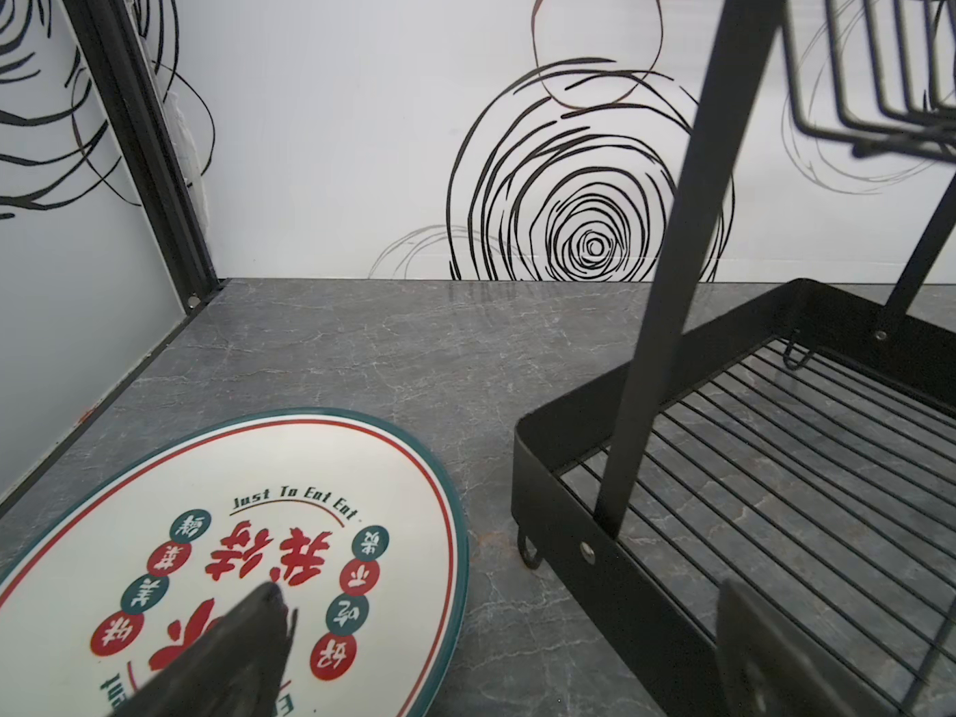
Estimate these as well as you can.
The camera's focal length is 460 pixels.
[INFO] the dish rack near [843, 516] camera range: 0.256m
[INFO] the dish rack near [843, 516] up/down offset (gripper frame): Down: 0.112m
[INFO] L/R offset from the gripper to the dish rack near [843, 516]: Right: 0.190m
